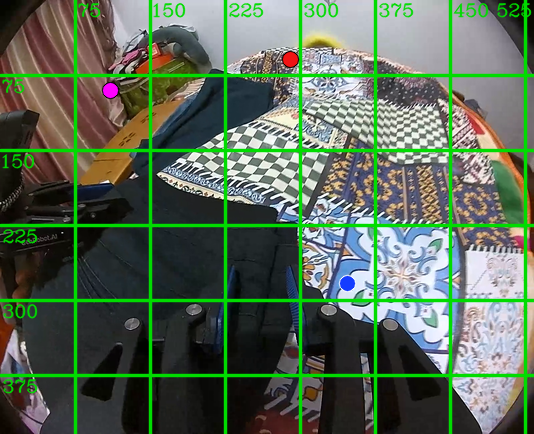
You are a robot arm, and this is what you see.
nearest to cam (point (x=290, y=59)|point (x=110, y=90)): Point (x=290, y=59).
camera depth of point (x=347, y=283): 6.0 in.
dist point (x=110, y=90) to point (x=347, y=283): 79.9 in.
